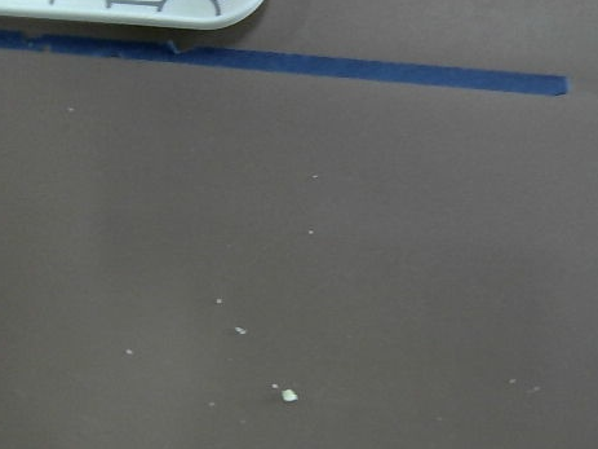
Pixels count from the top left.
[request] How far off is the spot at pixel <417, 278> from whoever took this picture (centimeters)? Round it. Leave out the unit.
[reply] 28
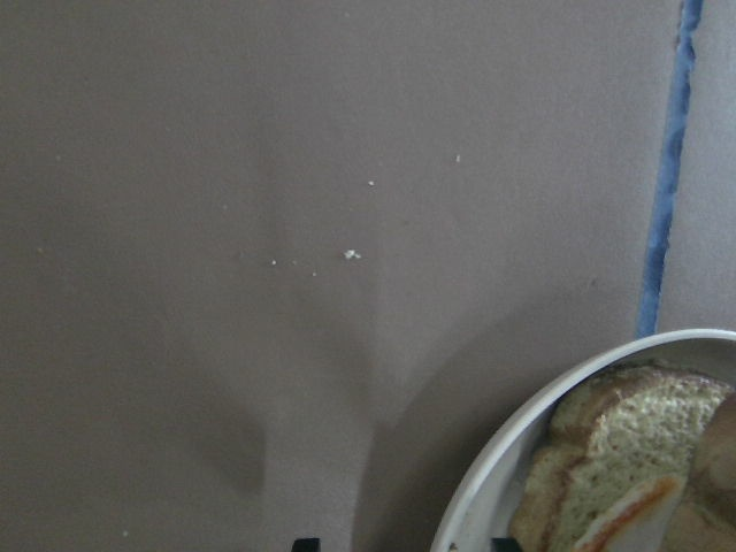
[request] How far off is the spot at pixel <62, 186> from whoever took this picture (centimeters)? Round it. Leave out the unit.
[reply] 15
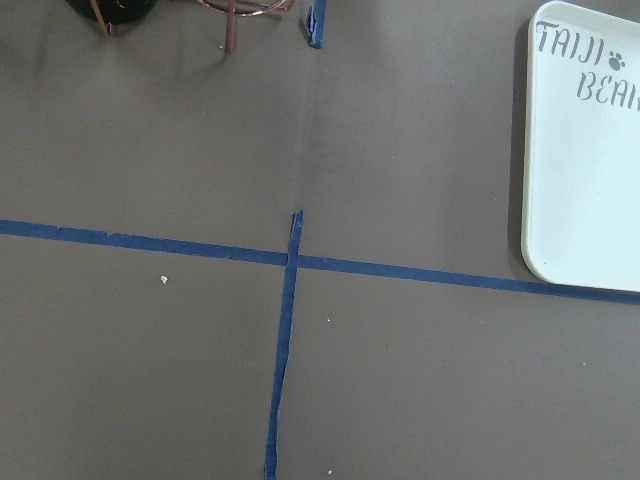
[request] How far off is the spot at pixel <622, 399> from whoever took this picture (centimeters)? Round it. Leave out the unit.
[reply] 43
